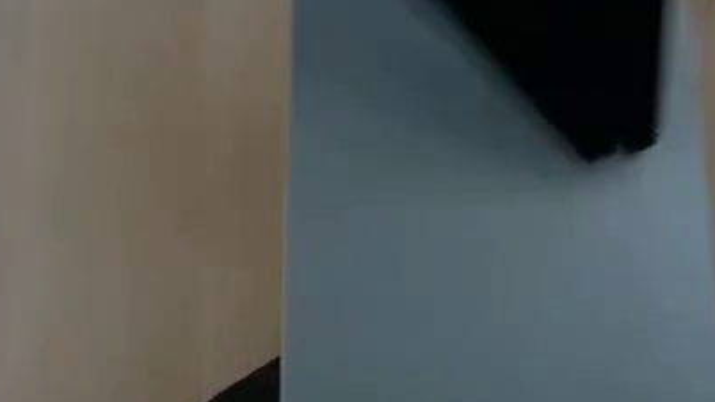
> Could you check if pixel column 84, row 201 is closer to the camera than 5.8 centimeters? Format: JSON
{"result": false}
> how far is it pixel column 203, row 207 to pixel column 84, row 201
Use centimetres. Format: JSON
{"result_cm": 2.7}
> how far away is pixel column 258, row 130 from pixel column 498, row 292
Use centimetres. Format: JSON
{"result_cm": 7.6}
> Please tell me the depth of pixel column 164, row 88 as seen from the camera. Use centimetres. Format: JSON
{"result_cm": 13.6}
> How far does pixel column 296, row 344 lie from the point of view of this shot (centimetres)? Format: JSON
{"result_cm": 6.9}
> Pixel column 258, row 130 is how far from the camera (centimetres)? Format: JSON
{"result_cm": 12.8}
